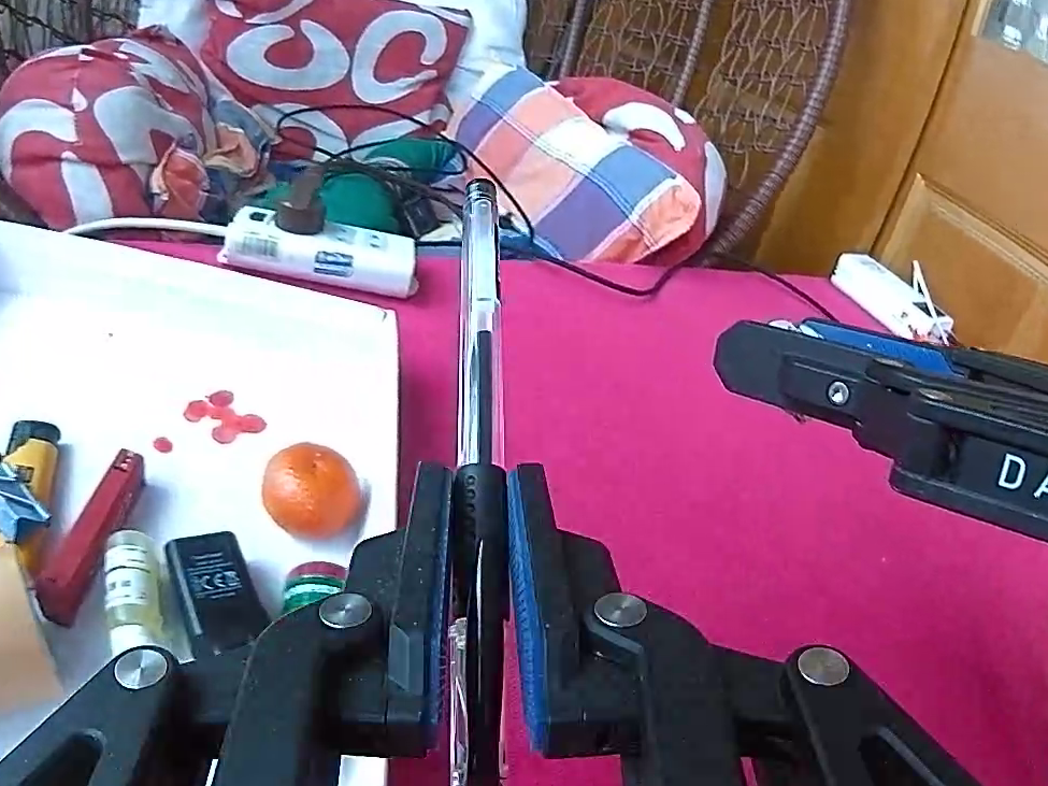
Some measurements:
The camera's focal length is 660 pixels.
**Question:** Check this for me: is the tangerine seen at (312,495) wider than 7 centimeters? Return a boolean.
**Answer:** false

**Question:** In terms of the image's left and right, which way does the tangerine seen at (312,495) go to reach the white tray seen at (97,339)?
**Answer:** left

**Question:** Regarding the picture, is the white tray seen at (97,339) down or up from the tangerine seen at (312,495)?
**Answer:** up

